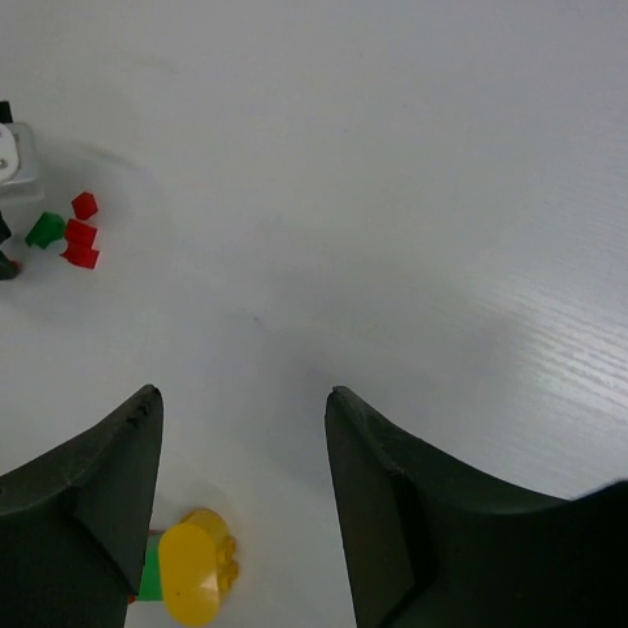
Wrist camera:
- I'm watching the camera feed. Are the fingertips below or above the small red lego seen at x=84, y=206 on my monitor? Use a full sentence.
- In the image, the fingertips are below the small red lego seen at x=84, y=206.
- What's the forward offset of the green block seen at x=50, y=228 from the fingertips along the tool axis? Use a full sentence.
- The forward distance from the fingertips along the tool axis to the green block seen at x=50, y=228 is 9.7 inches.
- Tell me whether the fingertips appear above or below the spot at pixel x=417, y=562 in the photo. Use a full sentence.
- The fingertips appear above the spot at pixel x=417, y=562 in the photo.
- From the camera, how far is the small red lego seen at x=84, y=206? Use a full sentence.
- Seen from the camera, the small red lego seen at x=84, y=206 lies at a depth of 15.9 inches.
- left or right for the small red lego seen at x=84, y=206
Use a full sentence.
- The small red lego seen at x=84, y=206 is positioned to the gripper's left.
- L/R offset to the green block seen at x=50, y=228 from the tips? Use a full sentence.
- The off-center distance of the green block seen at x=50, y=228 from the gripper centerline is 6.1 inches left.
